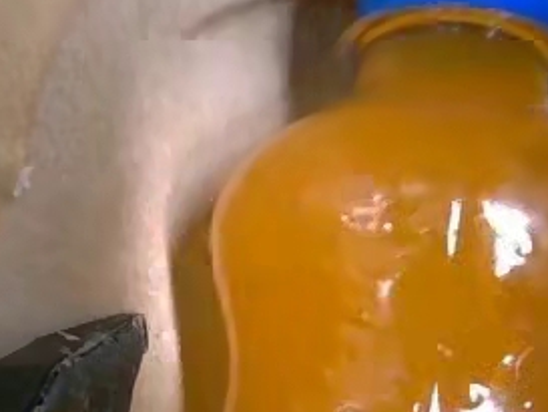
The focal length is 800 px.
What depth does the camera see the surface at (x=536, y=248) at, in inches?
It's about 3.3 in away.
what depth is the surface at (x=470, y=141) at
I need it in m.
It's roughly 0.088 m from the lens.
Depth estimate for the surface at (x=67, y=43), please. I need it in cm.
Close to 10.0 cm.
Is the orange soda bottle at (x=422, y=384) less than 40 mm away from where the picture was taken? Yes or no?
No.
